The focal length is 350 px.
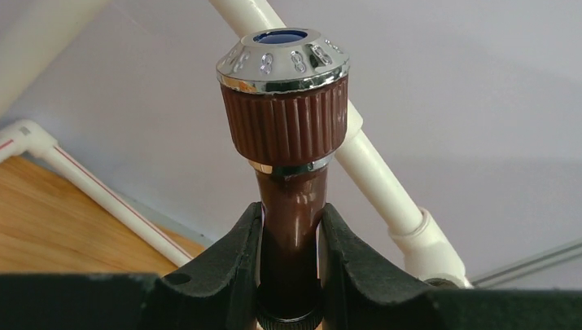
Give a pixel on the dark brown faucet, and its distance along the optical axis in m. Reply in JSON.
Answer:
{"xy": [290, 182], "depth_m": 0.109}

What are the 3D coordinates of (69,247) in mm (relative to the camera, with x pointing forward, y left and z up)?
(439, 277, -103)

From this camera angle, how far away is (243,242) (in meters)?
0.100

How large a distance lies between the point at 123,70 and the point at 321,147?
0.395 meters

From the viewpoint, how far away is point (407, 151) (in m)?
0.554

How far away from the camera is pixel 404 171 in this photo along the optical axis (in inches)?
23.09

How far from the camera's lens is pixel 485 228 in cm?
73.5

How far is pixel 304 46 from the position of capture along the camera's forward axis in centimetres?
9.6

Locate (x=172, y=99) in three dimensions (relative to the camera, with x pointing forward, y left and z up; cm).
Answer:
(45.3, 15.2, 8.5)

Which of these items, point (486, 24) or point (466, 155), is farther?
point (466, 155)

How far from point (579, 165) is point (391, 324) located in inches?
29.69

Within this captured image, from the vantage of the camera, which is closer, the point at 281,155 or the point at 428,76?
the point at 281,155

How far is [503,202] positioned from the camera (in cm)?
67.5

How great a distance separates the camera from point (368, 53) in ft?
1.405

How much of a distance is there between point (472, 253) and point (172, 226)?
2.173 feet

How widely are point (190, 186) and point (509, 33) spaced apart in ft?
1.626

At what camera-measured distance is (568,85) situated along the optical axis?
49.2 centimetres

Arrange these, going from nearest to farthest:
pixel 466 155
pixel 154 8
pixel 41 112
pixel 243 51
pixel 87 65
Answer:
pixel 243 51 < pixel 154 8 < pixel 87 65 < pixel 41 112 < pixel 466 155
